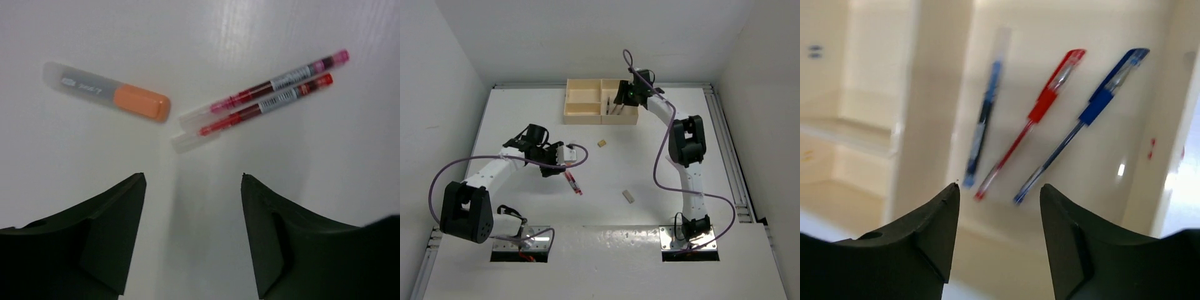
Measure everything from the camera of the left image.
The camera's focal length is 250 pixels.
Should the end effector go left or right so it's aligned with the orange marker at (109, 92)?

left

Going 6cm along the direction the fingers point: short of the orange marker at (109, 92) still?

Yes

